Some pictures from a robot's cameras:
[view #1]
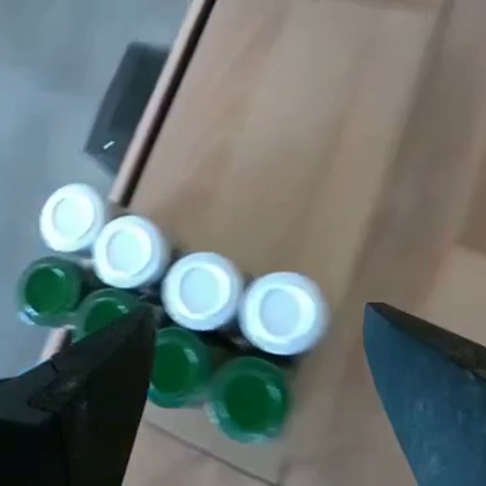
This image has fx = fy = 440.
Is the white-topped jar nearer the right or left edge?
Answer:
left
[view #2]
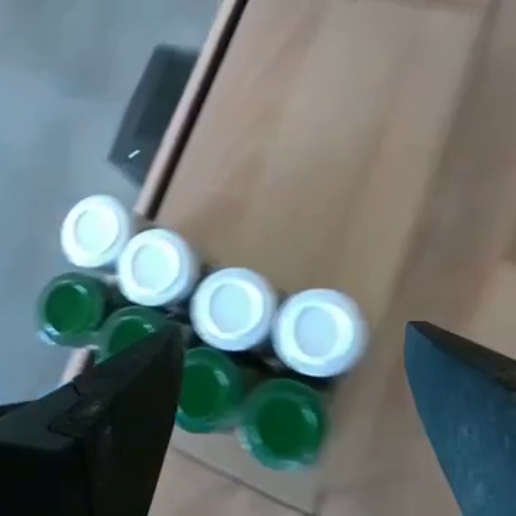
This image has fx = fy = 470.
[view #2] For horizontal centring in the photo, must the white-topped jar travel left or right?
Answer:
right
